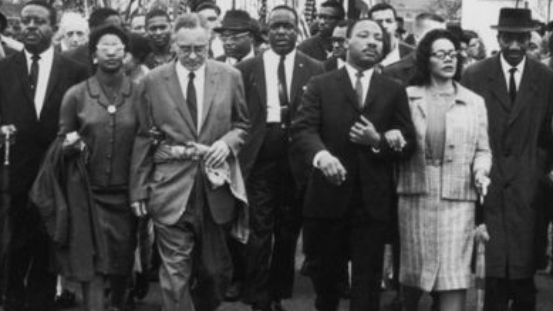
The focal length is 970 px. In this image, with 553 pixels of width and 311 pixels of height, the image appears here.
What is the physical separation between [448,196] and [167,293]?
6.07ft

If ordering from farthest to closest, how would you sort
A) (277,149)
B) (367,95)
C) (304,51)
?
(304,51), (277,149), (367,95)

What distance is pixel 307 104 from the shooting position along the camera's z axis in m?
6.18

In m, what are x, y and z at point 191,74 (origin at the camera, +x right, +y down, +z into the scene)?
(-0.54, -0.52, 6.16)

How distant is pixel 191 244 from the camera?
19.8 feet

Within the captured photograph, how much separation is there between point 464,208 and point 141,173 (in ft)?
6.67

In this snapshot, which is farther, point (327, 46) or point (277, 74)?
point (327, 46)

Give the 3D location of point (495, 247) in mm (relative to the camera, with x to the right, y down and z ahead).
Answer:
(1420, 599, 6330)

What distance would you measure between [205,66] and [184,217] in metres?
1.00

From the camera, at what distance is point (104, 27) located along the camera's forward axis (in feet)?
20.6

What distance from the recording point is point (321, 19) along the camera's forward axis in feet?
33.6

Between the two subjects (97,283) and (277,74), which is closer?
(97,283)

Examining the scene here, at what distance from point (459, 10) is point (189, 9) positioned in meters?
65.3

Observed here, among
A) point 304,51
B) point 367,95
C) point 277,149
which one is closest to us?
point 367,95

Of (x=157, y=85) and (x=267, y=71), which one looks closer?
(x=157, y=85)

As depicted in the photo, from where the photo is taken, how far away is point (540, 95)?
6.55m

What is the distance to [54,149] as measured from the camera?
6.10m

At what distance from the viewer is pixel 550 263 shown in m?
9.57

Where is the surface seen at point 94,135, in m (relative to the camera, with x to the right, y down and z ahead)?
(-1.17, -0.13, 6.18)

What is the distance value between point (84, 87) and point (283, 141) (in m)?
1.76

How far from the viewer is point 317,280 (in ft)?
20.6

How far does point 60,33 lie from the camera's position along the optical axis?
10580mm

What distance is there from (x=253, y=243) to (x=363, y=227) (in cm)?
134
